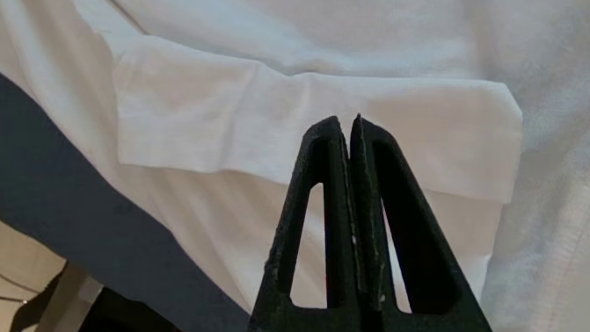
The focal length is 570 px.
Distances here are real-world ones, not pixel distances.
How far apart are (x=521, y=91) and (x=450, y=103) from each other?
1.27 inches

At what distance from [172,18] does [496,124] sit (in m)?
0.181

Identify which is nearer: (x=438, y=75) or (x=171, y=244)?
(x=438, y=75)

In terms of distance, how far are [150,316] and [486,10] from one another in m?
0.640

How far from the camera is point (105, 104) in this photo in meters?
0.320

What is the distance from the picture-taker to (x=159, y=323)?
75.1cm

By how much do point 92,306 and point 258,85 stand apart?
603mm

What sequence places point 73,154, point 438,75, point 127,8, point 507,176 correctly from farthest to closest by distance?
point 73,154 > point 127,8 > point 438,75 > point 507,176

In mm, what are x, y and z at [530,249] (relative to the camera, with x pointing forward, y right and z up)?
(233, 97, -35)

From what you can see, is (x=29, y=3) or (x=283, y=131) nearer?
(x=283, y=131)

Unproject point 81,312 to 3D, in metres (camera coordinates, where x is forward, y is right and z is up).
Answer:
(0.783, -0.295, -0.202)

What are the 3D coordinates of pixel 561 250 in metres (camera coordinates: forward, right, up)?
(0.224, 0.106, -0.034)

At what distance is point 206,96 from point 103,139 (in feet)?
0.258

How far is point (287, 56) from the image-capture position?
0.937ft

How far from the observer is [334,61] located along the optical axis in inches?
10.96

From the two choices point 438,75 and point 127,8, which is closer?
point 438,75

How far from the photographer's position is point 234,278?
0.913ft

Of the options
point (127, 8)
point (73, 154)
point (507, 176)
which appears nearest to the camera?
point (507, 176)

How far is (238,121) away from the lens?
0.275 m

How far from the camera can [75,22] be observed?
329mm

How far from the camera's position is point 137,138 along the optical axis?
0.294m

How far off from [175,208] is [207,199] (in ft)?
0.072

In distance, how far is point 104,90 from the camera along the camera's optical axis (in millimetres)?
320
